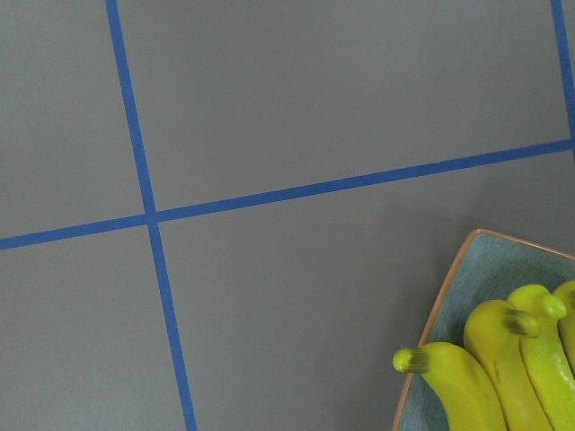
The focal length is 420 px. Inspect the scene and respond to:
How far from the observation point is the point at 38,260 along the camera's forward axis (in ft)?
1.268

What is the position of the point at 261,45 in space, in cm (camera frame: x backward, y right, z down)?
(-38.1, -2.3, -15.7)

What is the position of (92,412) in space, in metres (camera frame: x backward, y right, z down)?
(-0.394, -0.185, 0.185)

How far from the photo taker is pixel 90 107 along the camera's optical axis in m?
0.381

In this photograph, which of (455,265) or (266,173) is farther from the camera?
(266,173)

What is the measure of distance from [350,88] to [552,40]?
0.193 metres

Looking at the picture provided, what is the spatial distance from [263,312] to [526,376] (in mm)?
218

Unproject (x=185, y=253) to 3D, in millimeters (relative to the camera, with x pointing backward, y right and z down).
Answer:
(-389, -95, 34)

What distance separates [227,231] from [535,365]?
10.56 inches

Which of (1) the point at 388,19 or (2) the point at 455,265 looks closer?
(2) the point at 455,265

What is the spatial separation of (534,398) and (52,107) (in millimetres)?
464

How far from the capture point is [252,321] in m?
0.392

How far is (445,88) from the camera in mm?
385

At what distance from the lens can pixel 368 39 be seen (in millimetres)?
382

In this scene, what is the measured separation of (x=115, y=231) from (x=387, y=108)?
27.6 cm

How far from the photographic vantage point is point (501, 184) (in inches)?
15.35

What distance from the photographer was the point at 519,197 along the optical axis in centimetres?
39.1

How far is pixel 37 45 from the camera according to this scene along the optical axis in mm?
377

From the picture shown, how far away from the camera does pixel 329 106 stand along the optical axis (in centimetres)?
38.4

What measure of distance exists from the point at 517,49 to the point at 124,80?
0.363 metres

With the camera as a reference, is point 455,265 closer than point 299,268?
Yes
